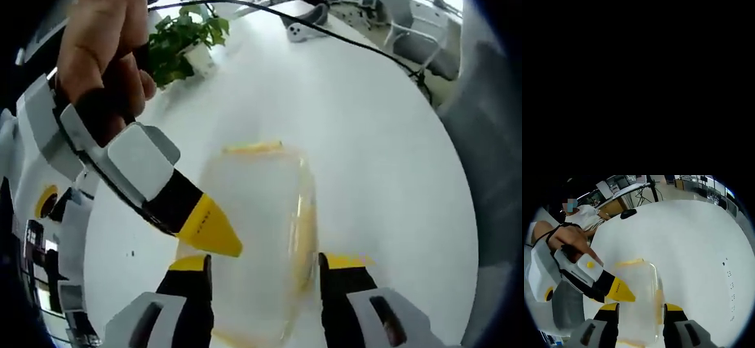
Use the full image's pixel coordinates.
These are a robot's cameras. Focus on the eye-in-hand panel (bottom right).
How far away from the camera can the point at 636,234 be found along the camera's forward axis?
11.18 inches

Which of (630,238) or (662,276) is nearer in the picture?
(662,276)

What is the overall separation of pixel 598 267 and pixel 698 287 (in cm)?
21.9

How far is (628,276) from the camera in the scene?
0.229m

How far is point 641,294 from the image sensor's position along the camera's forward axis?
0.644ft

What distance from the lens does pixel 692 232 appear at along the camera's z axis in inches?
8.27

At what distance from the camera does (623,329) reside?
169 mm

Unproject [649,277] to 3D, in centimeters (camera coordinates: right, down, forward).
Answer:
(2.7, 3.0, 20.6)

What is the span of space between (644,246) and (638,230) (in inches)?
3.80

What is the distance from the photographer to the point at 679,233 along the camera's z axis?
0.225 meters

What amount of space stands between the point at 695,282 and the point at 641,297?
0.150 m

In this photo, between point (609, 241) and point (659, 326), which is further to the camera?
point (609, 241)

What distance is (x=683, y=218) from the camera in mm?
245

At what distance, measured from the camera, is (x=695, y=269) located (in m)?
0.170

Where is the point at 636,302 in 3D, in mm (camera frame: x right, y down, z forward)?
(-11, 98, 192)

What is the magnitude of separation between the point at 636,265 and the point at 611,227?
0.316m

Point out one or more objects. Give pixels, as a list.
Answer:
- seated person (587, 216)

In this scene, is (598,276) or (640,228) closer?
(598,276)
